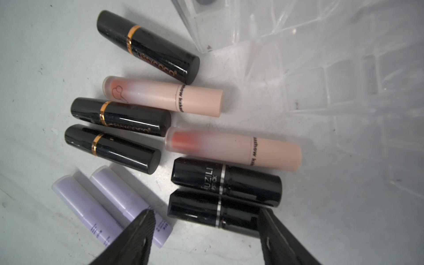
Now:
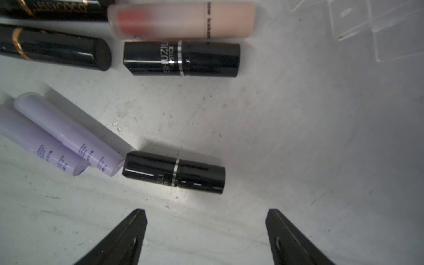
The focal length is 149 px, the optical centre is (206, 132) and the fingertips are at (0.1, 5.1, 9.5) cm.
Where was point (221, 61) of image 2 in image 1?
[262, 196]
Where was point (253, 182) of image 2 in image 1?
out of view
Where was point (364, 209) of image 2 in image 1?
out of view
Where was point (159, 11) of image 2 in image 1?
[208, 140]
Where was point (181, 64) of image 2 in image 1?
[222, 192]
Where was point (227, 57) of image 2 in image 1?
[269, 192]
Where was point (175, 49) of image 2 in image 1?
[218, 178]
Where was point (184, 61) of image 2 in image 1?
[225, 189]
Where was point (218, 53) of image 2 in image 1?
[260, 187]
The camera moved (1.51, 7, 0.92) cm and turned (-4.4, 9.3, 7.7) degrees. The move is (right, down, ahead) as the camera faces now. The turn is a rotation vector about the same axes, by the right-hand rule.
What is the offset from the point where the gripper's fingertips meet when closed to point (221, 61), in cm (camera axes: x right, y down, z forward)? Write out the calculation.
Same point in image 1: (262, 196)
Lens distortion: small, but non-square pixels can throw off triangulation
Depth ≈ 9.7 cm
Right of the camera ≈ 1.0 cm
Down from the camera ≈ -4.3 cm
Offset = (right, down, depth) − fingertips = (1.0, -4.3, 9.7) − (0.1, 5.1, 9.5) = (0.9, -9.4, 0.2) cm
Between the fingers? no
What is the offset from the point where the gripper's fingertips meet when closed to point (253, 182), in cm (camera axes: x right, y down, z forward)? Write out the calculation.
Same point in image 1: out of view, so can't triangulate
Depth ≈ 12.9 cm
Right of the camera ≈ 4.1 cm
Down from the camera ≈ 4.0 cm
Offset = (right, down, depth) − fingertips = (4.1, 4.0, 12.9) − (0.1, 5.1, 9.5) = (4.0, -1.1, 3.4) cm
Between the fingers? no
